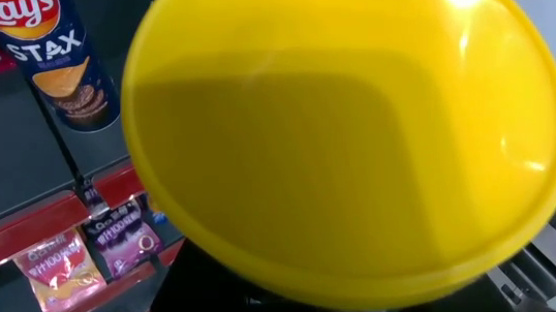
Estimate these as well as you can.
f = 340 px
- How far apart, point to point, are pixel (87, 196) and pixel (1, 129)? Measure in cm. Leave out the unit.
= 12.0
- Measure pixel (64, 184) to pixel (18, 203), straight line. Measure in cm. Leave out the unit.
= 4.3
- Is it pixel (100, 50) or pixel (87, 196) that's closer to the camera?
= pixel (87, 196)
- Let me know the depth of pixel (516, 281). Measure in cm. Leave out the unit.
= 48.4
